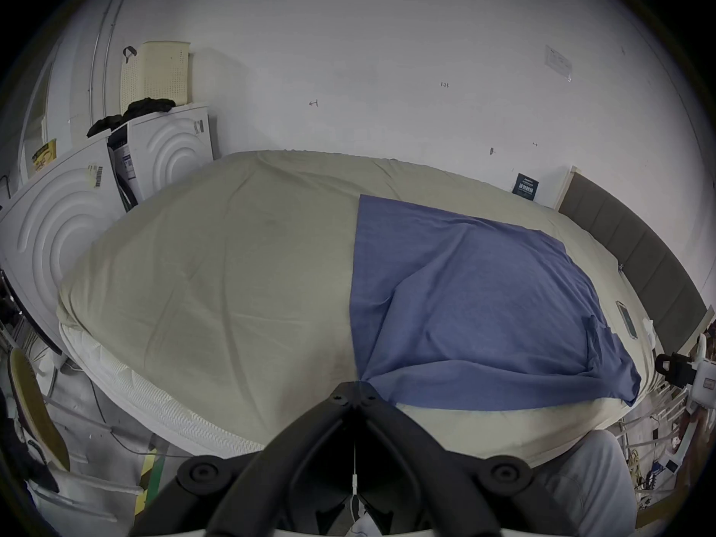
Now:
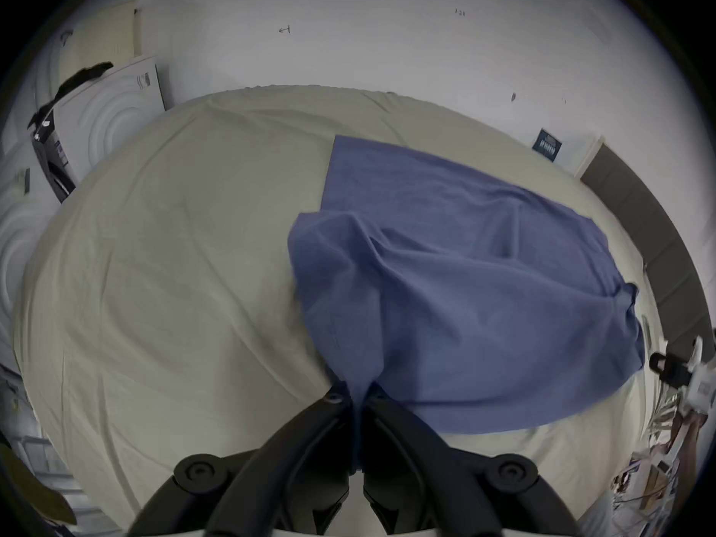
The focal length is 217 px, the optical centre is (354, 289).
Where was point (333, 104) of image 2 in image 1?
[353, 171]
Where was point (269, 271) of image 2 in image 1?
[337, 249]
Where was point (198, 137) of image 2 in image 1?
[267, 185]
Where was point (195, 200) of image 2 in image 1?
[285, 219]
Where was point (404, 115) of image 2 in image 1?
[401, 179]
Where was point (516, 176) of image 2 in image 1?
[479, 212]
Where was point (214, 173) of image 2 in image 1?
[293, 208]
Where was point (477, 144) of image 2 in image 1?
[453, 195]
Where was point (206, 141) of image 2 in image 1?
[276, 189]
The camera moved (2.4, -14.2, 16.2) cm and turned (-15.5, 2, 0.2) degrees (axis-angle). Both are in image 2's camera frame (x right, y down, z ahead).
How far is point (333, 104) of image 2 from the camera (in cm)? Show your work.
In image 1: (353, 171)
Lens distortion: too large to triangulate
Depth ~ 38.0 cm
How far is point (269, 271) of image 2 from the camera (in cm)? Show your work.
In image 1: (337, 249)
Lens distortion: small
Corrected for the turn = (337, 249) rotated by (15.5, -2, -0.2) degrees = (327, 183)
Parallax in y = 183 - 271 = -88 px
Pixels from centre = 183 - 289 = -106 px
Depth = (focal length * move down - pixels from centre * move ahead) / parallax = (217 * (-14.2) - (-106) * 16.2) / (-88) = (-3081.4 - (-1717.2)) / (-88) = -1364.2 / (-88) = 15.5 cm
